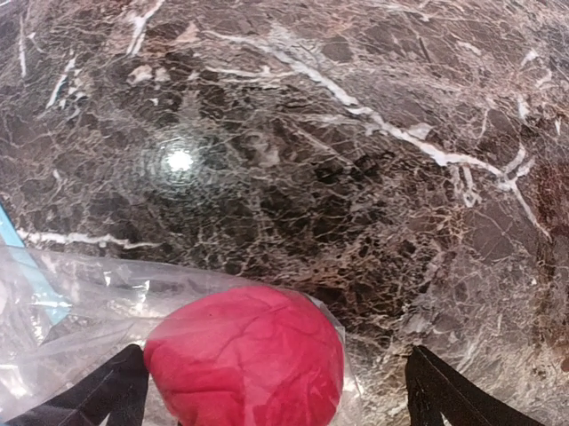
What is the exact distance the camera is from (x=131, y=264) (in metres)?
0.150

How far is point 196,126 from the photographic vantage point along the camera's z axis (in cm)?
14.8

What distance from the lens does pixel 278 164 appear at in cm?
14.3

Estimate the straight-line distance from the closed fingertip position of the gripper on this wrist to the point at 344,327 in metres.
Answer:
0.055

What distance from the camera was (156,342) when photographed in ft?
0.276

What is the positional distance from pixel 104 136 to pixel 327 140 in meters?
0.125

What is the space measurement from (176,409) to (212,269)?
7.9cm

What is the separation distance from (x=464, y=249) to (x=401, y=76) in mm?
94

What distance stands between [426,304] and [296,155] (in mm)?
97

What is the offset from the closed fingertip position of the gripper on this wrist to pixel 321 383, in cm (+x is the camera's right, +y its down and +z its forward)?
(1.3, 0.0, -1.1)

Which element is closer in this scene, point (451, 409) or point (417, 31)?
point (451, 409)

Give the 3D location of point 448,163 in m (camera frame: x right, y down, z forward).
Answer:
(0.086, -0.025, 0.134)

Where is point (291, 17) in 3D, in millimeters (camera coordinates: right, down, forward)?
(8, -108, 144)

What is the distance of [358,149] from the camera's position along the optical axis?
139 millimetres

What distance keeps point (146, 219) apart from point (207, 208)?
35 millimetres

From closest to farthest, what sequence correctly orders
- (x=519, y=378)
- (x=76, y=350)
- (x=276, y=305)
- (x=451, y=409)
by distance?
(x=451, y=409)
(x=276, y=305)
(x=519, y=378)
(x=76, y=350)

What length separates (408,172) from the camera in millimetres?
136

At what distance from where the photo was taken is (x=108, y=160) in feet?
0.502

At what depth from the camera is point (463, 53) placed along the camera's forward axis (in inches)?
5.26

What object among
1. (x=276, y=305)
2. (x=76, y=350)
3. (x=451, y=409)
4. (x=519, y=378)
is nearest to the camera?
(x=451, y=409)

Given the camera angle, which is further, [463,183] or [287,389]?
[463,183]

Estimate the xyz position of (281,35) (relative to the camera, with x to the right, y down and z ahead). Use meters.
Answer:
(0.003, -0.095, 0.144)

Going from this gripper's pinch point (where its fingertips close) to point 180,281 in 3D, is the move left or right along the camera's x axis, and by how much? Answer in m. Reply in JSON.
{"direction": "left", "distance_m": 0.049}

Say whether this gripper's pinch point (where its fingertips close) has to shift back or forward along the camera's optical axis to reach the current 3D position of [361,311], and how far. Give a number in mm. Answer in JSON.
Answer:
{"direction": "forward", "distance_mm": 44}

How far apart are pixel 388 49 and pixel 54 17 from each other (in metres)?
0.251

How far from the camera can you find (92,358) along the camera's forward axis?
0.152 m

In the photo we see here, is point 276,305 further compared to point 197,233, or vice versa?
point 197,233
